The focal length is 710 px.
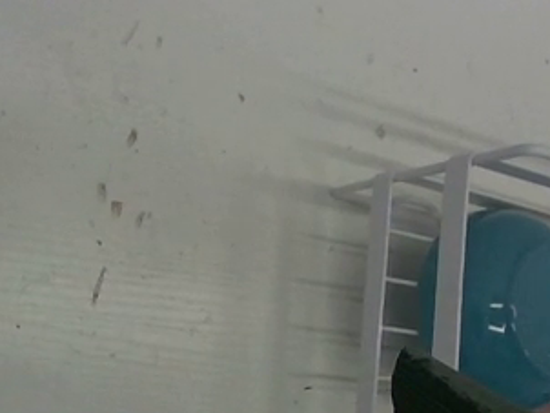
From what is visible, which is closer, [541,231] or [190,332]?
[190,332]

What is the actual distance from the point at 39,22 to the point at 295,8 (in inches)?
6.09

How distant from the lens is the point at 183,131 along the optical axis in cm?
38.2

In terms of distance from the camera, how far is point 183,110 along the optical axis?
384 millimetres

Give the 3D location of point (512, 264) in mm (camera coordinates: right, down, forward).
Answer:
(120, 30, 371)

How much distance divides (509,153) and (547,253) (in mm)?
91

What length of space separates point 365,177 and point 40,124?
0.197m

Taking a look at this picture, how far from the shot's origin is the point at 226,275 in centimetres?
38.3

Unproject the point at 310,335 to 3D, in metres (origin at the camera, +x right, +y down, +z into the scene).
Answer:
(0.020, 0.074, 0.406)

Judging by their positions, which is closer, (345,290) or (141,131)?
(141,131)

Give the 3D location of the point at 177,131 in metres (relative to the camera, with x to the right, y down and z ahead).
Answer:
(-0.052, -0.039, 0.380)

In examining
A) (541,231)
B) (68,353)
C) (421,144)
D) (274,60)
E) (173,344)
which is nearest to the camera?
(68,353)

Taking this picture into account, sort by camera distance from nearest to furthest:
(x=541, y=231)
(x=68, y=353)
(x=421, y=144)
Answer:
(x=68, y=353) < (x=541, y=231) < (x=421, y=144)

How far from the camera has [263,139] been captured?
0.408 metres

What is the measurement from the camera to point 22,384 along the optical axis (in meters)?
0.318

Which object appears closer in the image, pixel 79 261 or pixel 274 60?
pixel 79 261

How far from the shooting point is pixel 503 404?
11.3 cm

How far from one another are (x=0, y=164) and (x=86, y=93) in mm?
57

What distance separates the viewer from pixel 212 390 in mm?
369

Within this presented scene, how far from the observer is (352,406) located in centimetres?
41.5

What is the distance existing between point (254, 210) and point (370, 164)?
89 mm

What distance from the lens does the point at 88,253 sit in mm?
344

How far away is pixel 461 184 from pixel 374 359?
0.319 feet
